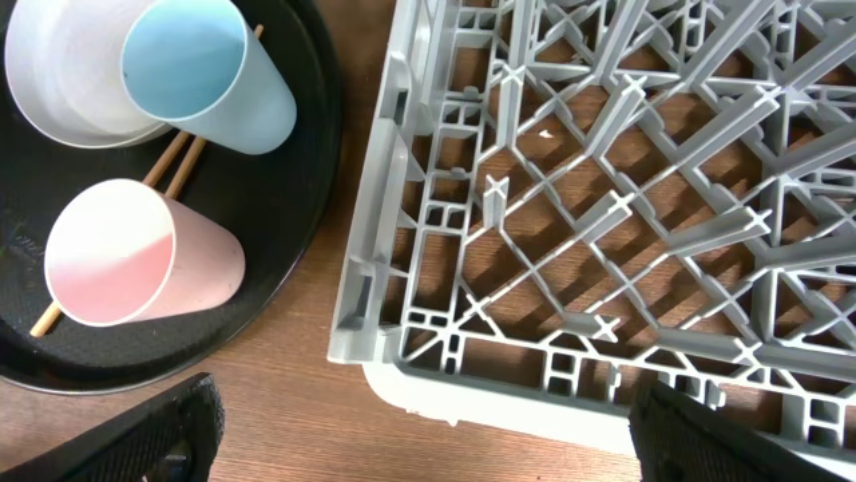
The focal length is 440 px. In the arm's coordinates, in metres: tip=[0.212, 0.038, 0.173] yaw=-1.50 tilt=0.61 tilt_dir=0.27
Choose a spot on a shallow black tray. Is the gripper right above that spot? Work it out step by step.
Shallow black tray: at (262, 193)
Spot straight below the gripper: (464, 346)
Offset right in the image ≈ -0.142 m
Offset up in the image ≈ 0.102 m
Image right, in the arm's axes = (cos(yaw), sin(yaw)) = (cos(-1.50), sin(-1.50)) = (0.071, -0.997)
Image up, in the arm's axes = (-sin(yaw), cos(yaw)) = (0.997, 0.071)
Move = offset right × image right + offset up × image up = -0.142 × (0.071, -0.997) + 0.102 × (0.997, 0.071) = (0.092, 0.149) m
Target = tip + move = (0.212, 0.038) + (0.092, 0.149) = (0.304, 0.187) m
Distance to move = √(0.092² + 0.149²) = 0.175 m
Lined up (within 0.02 m)? 0.175 ≥ 0.02, so no
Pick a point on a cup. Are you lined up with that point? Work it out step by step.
Cup: at (143, 261)
Spot straight below the gripper: (464, 346)
Offset right in the image ≈ -0.206 m
Offset up in the image ≈ 0.051 m
Image right, in the arm's axes = (cos(yaw), sin(yaw)) = (cos(-1.50), sin(-1.50)) = (0.071, -0.997)
Image up, in the arm's axes = (-sin(yaw), cos(yaw)) = (0.997, 0.071)
Move = offset right × image right + offset up × image up = -0.206 × (0.071, -0.997) + 0.051 × (0.997, 0.071) = (0.036, 0.209) m
Target = tip + move = (0.212, 0.038) + (0.036, 0.209) = (0.248, 0.247) m
Distance to move = √(0.036² + 0.209²) = 0.212 m
Lined up (within 0.02 m)? 0.212 ≥ 0.02, so no
